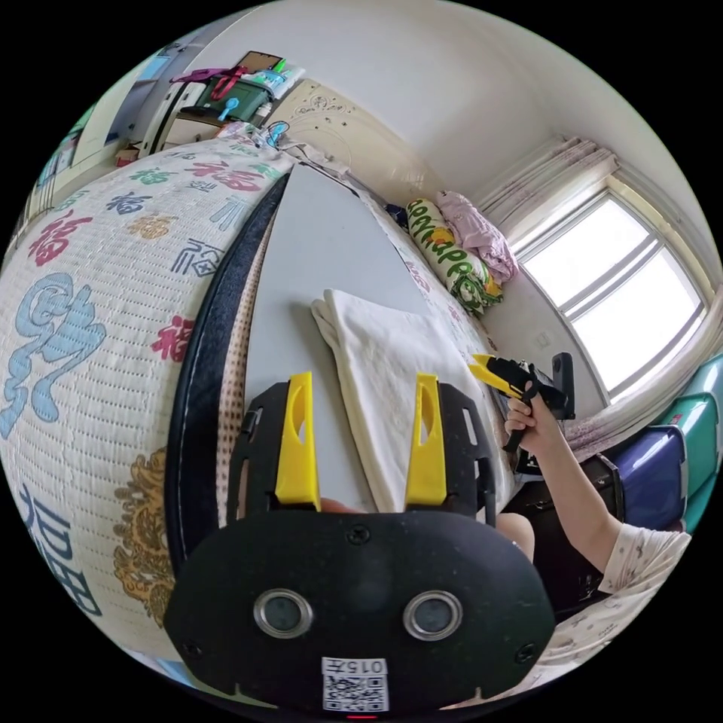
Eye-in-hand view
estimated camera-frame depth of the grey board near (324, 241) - 21.8 in
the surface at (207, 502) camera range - 5.7 in
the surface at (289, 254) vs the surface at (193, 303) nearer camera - the surface at (193, 303)
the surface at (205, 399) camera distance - 7.7 in
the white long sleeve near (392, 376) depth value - 13.9 in
